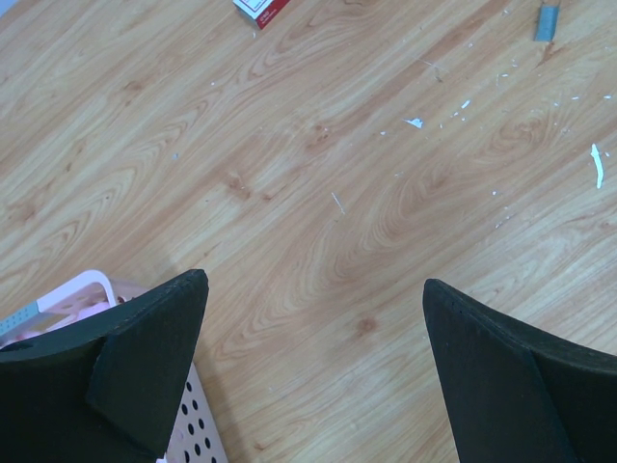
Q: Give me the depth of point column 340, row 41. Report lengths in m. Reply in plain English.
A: Point column 340, row 41 appears at a camera distance of 0.350 metres.
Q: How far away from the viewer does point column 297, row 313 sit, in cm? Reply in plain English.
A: The depth of point column 297, row 313 is 31.4 centimetres.
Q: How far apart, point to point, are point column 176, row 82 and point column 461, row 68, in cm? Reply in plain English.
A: distance from point column 176, row 82 to point column 461, row 68 is roughly 28.0 centimetres
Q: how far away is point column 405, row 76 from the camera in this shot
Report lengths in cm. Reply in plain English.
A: Point column 405, row 76 lies at roughly 32.7 centimetres from the camera.
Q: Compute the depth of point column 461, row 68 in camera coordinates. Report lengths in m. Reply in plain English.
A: Along the camera's viewing axis, point column 461, row 68 is 0.315 metres out.
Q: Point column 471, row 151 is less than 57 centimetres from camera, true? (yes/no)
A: yes
